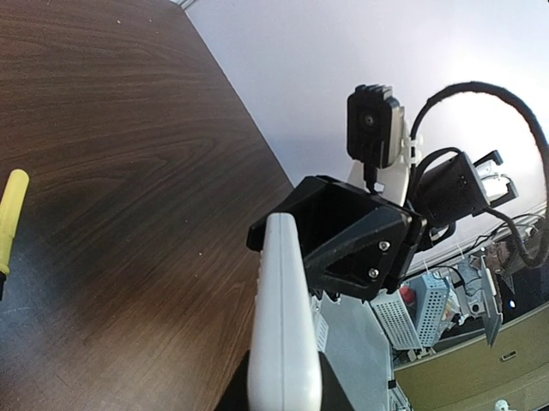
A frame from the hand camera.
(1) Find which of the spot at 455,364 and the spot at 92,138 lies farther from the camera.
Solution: The spot at 455,364
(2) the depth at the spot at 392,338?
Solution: 91.1 centimeters
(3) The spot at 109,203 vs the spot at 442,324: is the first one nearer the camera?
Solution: Yes
